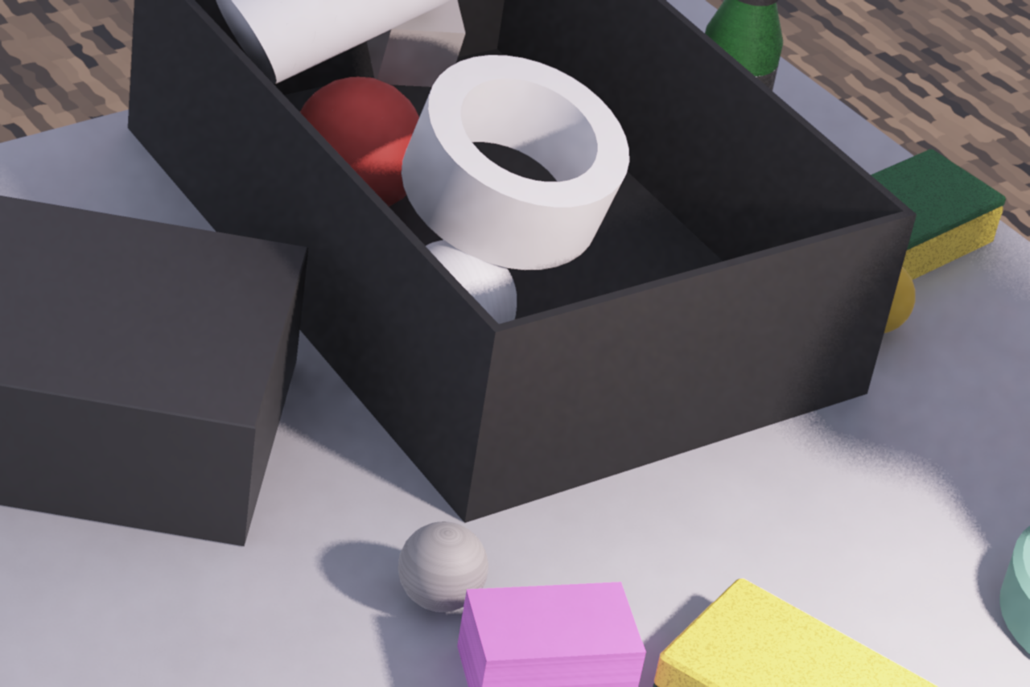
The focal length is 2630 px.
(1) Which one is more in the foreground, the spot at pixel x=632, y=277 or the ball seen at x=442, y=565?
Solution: The ball seen at x=442, y=565.
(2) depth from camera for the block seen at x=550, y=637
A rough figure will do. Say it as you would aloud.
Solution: One hundred twenty centimetres.
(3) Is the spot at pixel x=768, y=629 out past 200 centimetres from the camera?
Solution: No.
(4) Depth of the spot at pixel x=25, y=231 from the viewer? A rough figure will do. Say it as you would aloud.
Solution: One hundred thirty-two centimetres.
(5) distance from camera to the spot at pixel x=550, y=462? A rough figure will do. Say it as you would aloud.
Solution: One hundred thirty-two centimetres.
